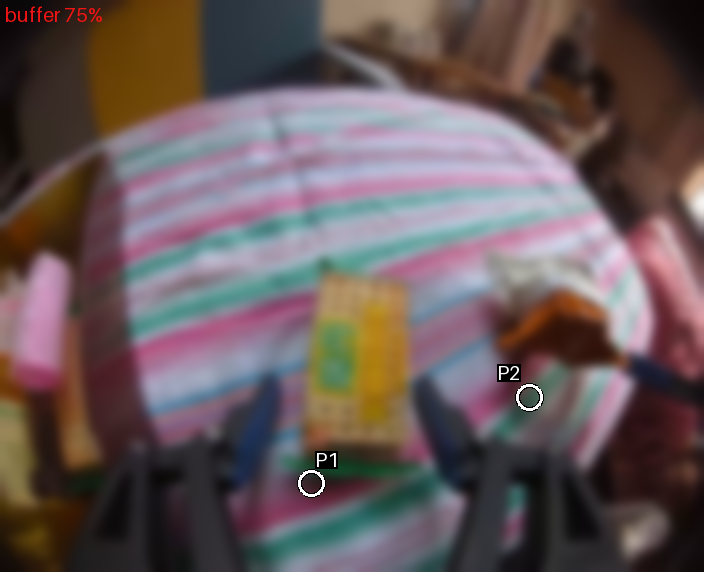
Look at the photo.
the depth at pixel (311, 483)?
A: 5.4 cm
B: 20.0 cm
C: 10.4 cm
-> C
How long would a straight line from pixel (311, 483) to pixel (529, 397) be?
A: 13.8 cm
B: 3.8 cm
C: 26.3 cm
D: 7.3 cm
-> A
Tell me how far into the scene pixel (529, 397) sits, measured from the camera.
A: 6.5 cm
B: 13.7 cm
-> B
